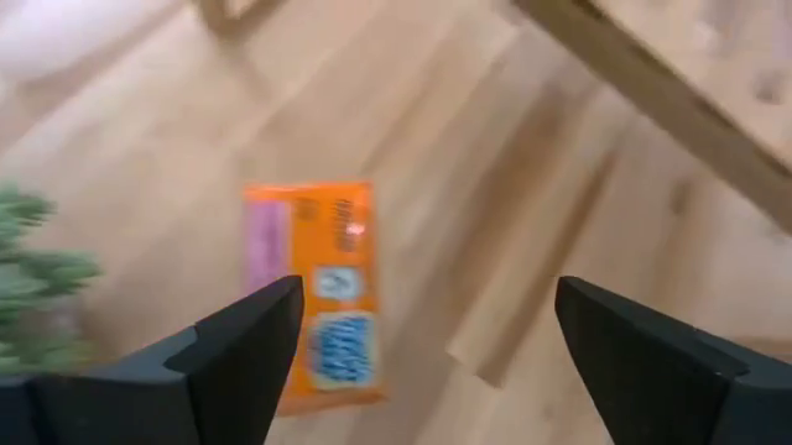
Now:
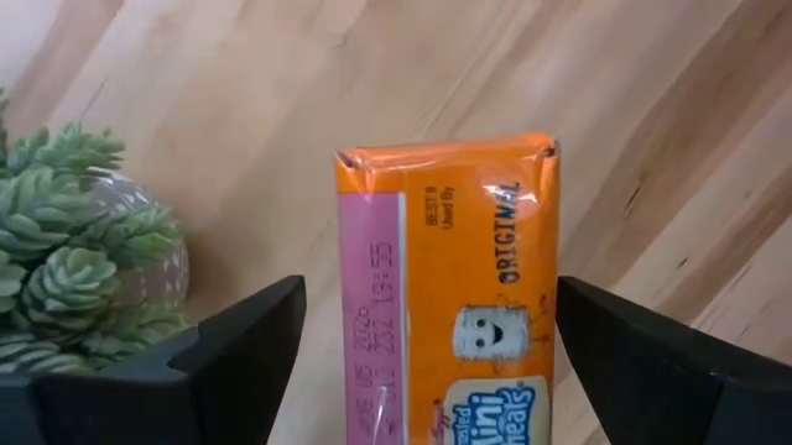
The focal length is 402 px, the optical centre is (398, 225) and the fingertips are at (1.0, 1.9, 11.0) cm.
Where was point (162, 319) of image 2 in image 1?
[62, 346]
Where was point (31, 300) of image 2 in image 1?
out of view
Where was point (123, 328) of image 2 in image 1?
[31, 348]
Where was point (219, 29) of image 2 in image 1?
[135, 140]
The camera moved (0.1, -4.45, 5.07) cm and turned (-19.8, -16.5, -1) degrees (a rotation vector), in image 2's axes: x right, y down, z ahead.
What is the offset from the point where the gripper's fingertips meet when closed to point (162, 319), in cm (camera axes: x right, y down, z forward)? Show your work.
In image 1: (62, 346)
Lens distortion: small
With the camera's turn undone = (62, 346) rotated by (19.8, 16.5, 1) degrees = (231, 191)
Disparity in y = 191 − 319 = -128 px
Pixels from centre = 191 − 225 = -34 px
Depth = (focal length × move down − pixels from centre × move ahead) / disparity = (402 × (-4.45) − (-34) × 5.07) / (-128) = (-1788.9 − (-172.38)) / (-128) = -1616.52 / (-128) = 12.6 cm
Right of the camera = (x − centre x) × depth / focal length = (162 − 398) × 12.6 / 402 = -7.4 cm
Down from the camera = (y − centre y) × depth / focal length = (319 − 225) × 12.6 / 402 = 2.9 cm
From the fingertips = (right, down, depth) − fingertips = (-7.4, 2.9, 12.6) − (1.0, 1.9, 11.0) = (-8.4, 1.0, 1.6) cm
Would closing now pinch that exact spot? no
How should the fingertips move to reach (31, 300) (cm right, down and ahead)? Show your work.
In image 1: out of view, so can't triangulate
Estimated depth ≈ 9.5 cm
Right of the camera = (x − centre x) × depth / focal length = (31 − 398) × 9.5 / 402 = -8.7 cm
Down from the camera = (y − centre y) × depth / focal length = (300 − 225) × 9.5 / 402 = 1.8 cm
From the fingertips = (right, down, depth) − fingertips = (-8.7, 1.8, 9.5) − (1.0, 1.9, 11.0) = (-9.7, -0.1, -1.5) cm
Would closing now pinch that exact spot? no
